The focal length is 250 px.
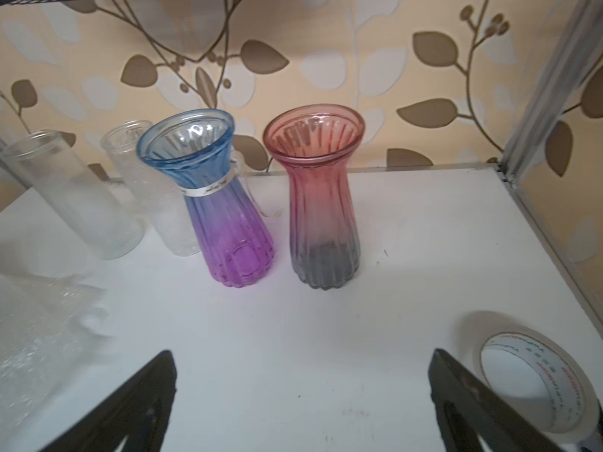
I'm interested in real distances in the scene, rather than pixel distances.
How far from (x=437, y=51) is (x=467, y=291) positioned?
35.0 centimetres

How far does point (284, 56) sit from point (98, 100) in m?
0.41

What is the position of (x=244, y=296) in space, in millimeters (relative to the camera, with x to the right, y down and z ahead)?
(-86, 98, 378)

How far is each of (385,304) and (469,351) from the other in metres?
0.10

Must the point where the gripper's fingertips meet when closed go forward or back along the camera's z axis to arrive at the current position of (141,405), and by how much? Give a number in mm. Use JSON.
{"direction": "back", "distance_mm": 19}

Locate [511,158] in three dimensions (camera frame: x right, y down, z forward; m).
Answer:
(0.404, -0.122, 0.496)

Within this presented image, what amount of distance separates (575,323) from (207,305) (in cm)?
46.5

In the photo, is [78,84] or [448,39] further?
[78,84]

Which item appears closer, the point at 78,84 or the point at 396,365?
the point at 396,365

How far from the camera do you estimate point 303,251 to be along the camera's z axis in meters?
0.32

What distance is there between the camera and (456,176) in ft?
1.61

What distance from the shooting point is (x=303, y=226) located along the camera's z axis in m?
0.30

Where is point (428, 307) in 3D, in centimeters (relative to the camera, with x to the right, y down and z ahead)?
(16.6, 9.9, 33.7)

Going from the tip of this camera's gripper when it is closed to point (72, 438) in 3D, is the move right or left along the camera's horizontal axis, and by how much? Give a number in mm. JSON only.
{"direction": "left", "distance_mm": 52}

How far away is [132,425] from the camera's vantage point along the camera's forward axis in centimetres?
7.5

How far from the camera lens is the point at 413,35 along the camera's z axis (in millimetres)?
398

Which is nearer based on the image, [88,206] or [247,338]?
[247,338]

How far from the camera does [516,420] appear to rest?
6.6 cm

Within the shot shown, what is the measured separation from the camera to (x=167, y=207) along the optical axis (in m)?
0.37

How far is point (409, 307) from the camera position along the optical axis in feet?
1.11

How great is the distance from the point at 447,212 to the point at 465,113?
18.1 cm

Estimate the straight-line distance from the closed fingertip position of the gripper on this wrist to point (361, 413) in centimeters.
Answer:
23.2

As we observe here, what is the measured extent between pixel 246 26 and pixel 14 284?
0.56m

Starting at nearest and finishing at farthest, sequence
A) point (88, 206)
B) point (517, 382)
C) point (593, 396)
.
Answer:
1. point (593, 396)
2. point (517, 382)
3. point (88, 206)

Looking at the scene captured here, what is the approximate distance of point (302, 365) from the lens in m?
0.31

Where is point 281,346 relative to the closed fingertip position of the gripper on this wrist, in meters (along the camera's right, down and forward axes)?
(-0.024, 0.094, 0.229)

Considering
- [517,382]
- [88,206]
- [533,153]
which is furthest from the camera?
[533,153]
